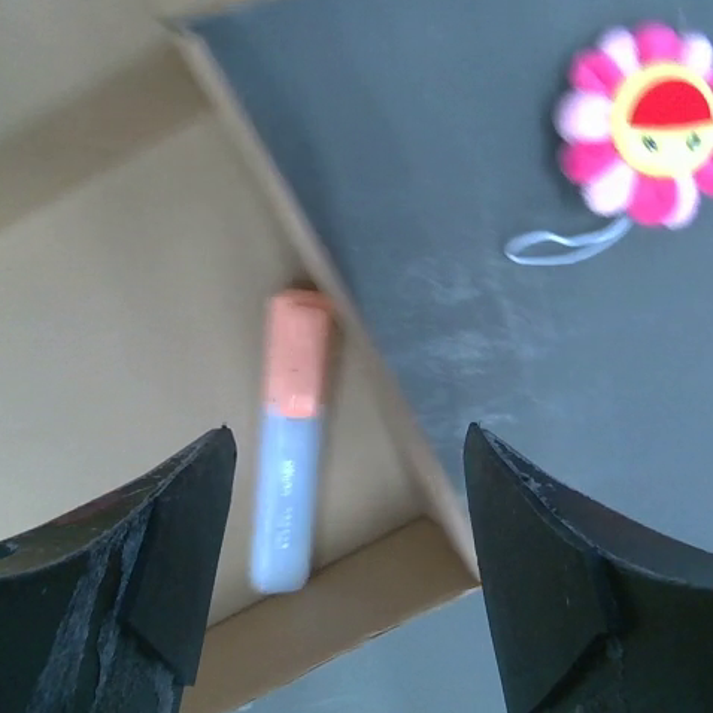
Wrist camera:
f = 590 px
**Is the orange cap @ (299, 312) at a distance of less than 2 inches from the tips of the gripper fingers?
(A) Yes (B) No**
B

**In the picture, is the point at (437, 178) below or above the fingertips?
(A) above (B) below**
A

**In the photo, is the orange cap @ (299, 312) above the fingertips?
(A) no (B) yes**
B

